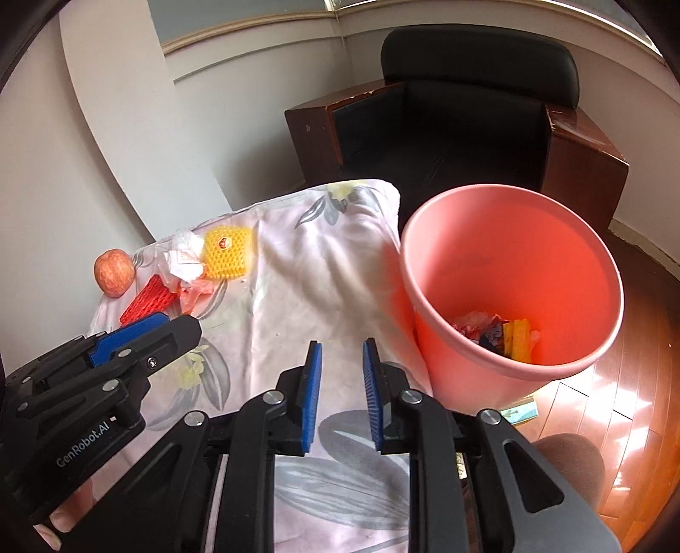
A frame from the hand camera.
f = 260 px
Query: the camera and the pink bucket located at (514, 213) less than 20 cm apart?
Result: no
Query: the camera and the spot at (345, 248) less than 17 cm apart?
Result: no
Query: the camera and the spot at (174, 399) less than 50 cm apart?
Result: yes
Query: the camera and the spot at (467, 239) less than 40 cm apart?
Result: yes
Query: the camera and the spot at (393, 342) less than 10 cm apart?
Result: no
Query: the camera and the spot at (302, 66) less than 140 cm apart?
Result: yes
